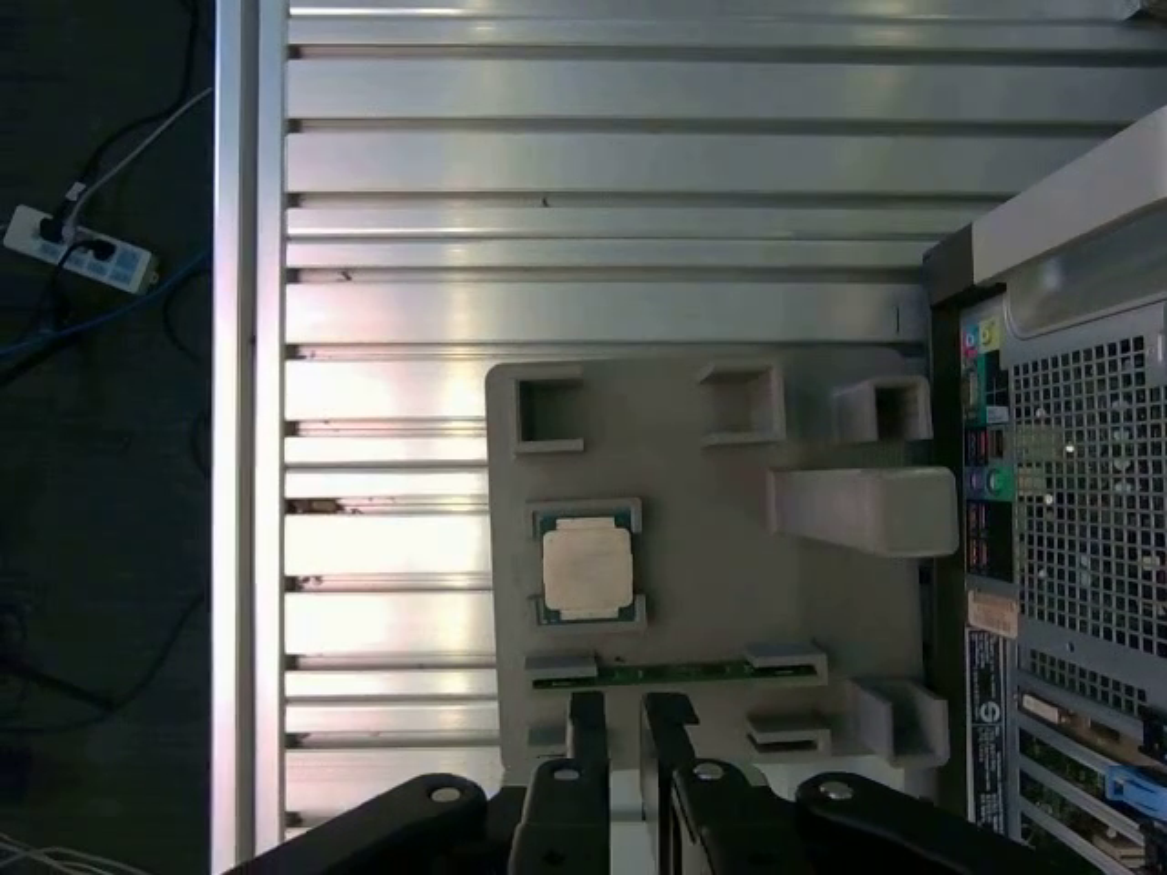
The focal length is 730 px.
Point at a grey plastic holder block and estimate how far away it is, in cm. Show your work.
Position in the image: (877, 511)
Endpoints: (862, 468), (864, 552)
Apparent size = √((864 - 862)² + (552 - 468)²) = 84 px
Physical size ≈ 2.8 cm
Distance from the camera = focal length · physical size / apparent size = 730 · 2.8 / 84 = 24.3 cm
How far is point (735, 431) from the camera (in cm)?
36.7
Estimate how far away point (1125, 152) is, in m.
0.235
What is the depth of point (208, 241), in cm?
118.1
